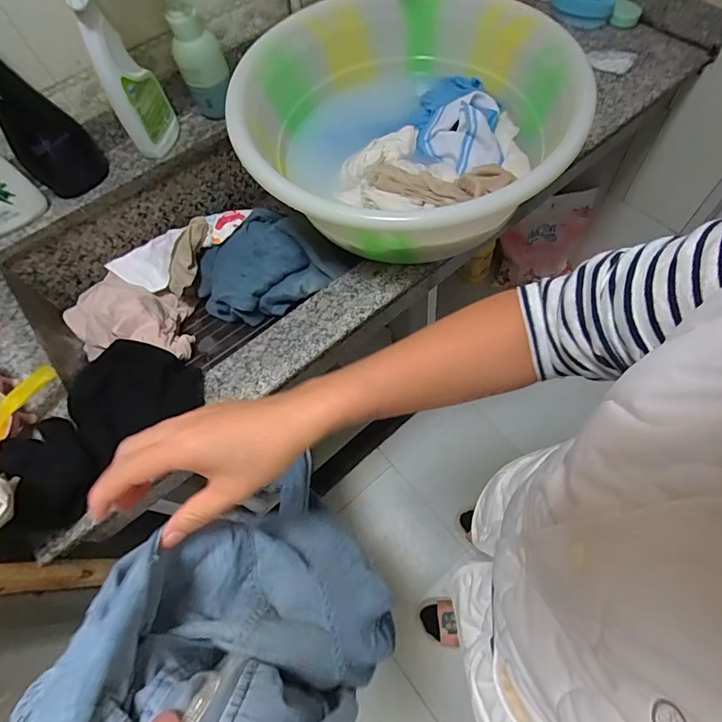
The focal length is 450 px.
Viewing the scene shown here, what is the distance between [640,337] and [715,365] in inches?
2.83

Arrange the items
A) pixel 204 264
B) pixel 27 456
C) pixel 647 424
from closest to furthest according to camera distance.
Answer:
pixel 647 424, pixel 27 456, pixel 204 264

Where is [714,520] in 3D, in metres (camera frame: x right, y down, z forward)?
(0.131, 0.059, 0.161)

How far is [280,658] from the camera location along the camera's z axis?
13.32 inches

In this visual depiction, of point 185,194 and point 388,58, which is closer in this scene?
point 388,58

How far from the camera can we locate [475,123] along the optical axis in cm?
60.8

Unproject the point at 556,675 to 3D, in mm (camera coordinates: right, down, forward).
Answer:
(104, 164, 239)

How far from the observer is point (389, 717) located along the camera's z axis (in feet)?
3.574

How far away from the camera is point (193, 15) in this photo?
2.263 feet

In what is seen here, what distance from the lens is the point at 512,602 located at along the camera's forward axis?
0.306 metres

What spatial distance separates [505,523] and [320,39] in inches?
27.99

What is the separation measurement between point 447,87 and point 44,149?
630 mm

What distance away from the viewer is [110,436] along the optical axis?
21.26 inches

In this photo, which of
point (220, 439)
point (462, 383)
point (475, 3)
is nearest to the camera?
point (220, 439)

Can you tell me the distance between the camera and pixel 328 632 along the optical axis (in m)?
0.391

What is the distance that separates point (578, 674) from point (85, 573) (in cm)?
58.5

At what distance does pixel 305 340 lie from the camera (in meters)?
0.613

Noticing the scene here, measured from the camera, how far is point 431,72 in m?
0.729

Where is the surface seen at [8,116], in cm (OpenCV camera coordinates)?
(-48.4, -34.1, 65.5)

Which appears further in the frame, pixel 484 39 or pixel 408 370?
pixel 484 39

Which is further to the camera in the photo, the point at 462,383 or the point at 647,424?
the point at 462,383

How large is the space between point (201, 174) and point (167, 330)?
1.120 feet

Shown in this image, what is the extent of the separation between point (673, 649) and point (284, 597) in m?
0.288
